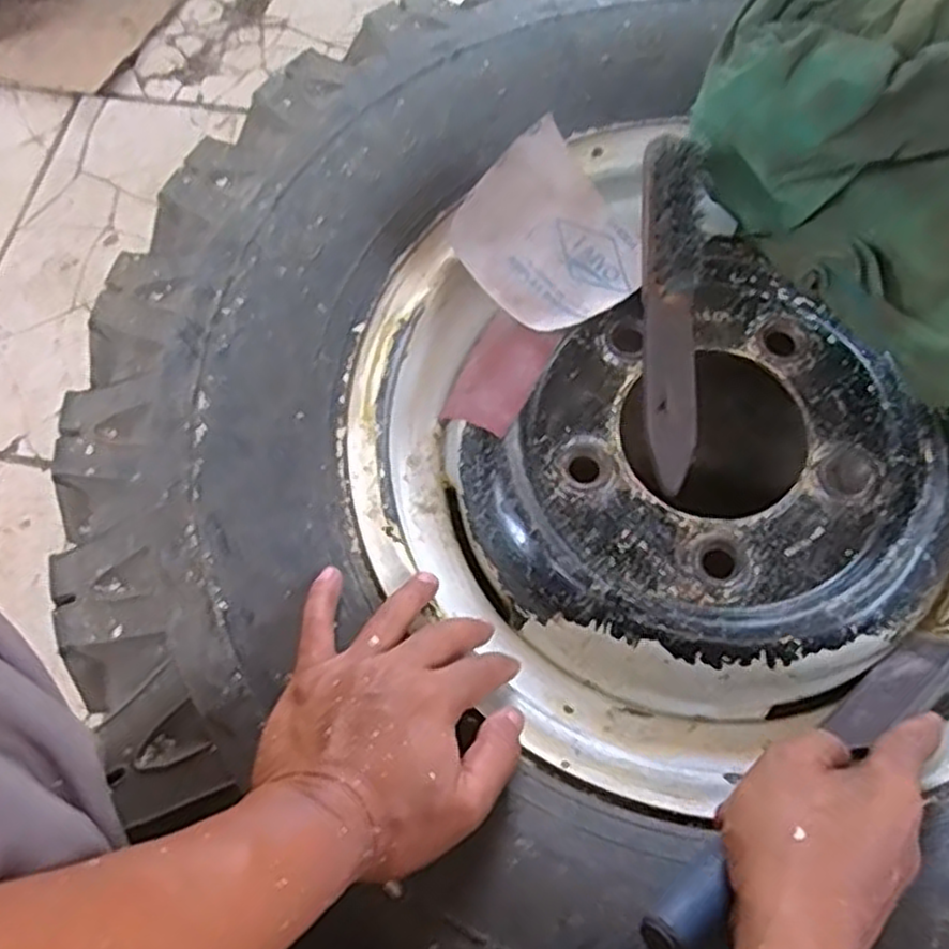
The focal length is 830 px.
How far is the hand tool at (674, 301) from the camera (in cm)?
51.2
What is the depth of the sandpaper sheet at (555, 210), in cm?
52.4
